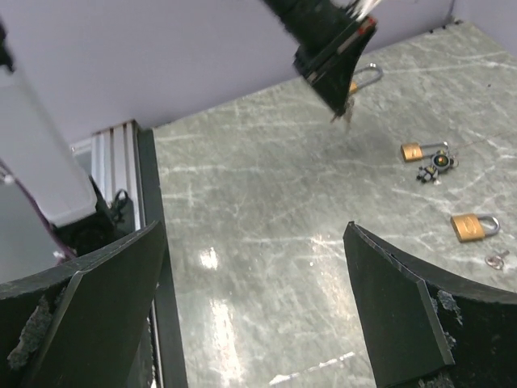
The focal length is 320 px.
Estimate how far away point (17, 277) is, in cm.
52.7
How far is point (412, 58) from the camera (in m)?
0.634
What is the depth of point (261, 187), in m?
0.538
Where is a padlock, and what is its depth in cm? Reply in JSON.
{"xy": [469, 229], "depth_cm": 42.8}
